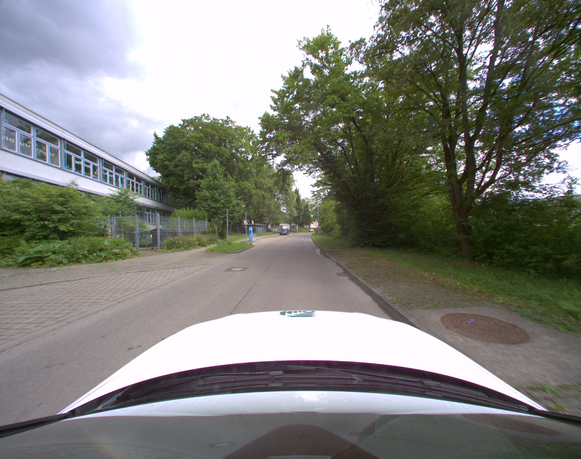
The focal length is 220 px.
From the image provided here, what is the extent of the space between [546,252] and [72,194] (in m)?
16.8

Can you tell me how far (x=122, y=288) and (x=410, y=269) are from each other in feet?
26.7

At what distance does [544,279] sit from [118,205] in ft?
73.4

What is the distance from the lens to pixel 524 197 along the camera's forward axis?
23.2ft

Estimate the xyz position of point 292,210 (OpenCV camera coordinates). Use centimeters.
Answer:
(-51, -476, 6047)

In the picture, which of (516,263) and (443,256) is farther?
(443,256)

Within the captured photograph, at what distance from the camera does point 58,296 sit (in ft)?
16.5

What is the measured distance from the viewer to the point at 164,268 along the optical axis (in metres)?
8.55

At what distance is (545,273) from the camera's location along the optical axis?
5415mm

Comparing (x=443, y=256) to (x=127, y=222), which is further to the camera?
(x=127, y=222)

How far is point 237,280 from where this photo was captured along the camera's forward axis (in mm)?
6588

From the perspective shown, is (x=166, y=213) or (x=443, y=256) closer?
(x=443, y=256)

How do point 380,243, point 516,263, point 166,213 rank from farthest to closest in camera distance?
point 166,213
point 380,243
point 516,263

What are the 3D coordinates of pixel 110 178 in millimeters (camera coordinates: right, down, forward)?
(-22432, -5907, 26470)

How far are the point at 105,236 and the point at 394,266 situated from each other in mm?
14103

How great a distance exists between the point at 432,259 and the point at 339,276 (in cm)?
444

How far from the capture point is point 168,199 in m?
41.8

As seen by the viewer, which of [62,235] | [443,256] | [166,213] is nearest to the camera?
[443,256]

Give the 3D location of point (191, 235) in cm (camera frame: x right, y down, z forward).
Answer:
(-776, 51, 1629)

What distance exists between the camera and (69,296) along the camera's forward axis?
5.03m

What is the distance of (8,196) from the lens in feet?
33.7

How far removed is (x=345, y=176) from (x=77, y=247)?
11.9 meters

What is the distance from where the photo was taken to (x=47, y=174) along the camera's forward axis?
1626cm
